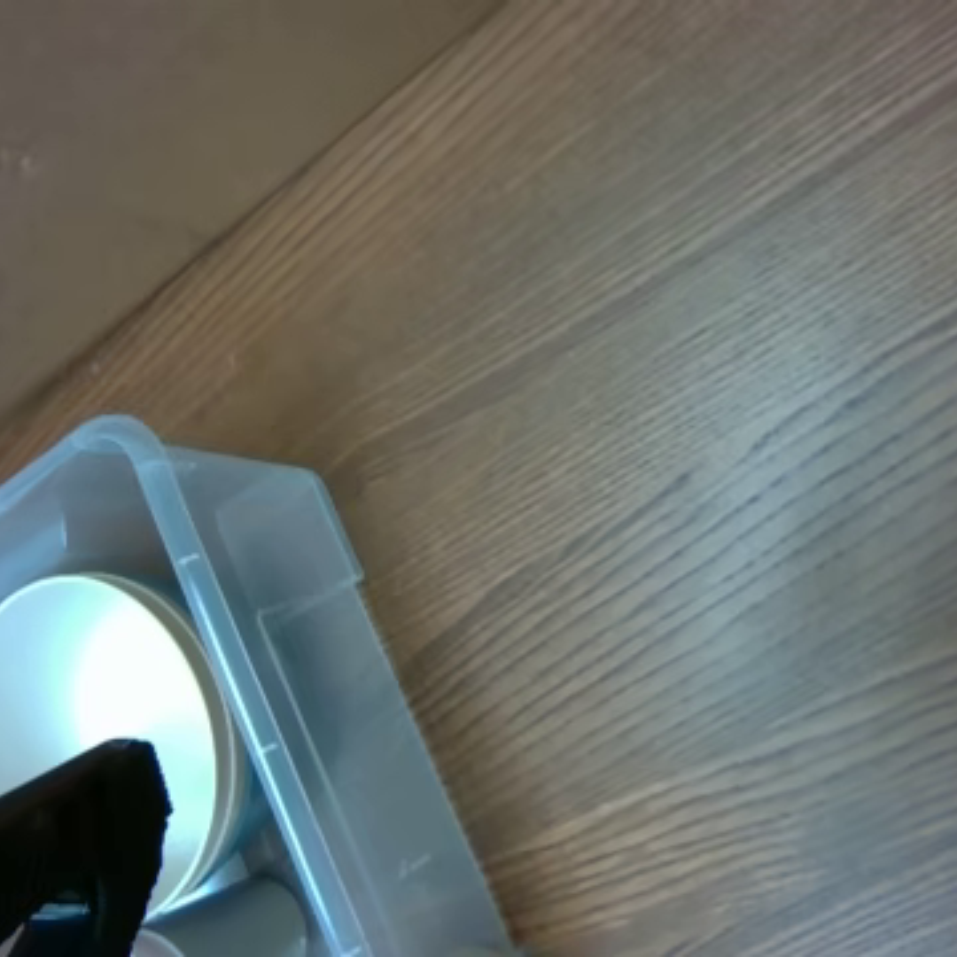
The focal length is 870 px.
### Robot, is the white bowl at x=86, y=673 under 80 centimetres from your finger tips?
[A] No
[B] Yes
B

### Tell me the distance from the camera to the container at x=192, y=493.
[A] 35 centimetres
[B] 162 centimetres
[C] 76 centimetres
A

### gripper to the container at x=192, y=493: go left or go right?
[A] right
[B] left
B

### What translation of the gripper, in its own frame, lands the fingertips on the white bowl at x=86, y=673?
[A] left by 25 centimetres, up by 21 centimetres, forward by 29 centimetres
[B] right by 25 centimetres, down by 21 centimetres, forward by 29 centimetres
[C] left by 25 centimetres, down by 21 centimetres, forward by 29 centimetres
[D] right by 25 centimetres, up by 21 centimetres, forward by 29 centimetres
C

